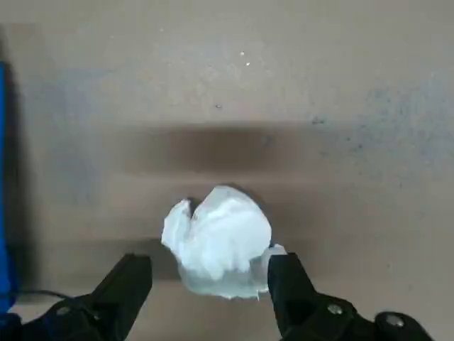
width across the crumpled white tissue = 6 cm
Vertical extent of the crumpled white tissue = 2 cm
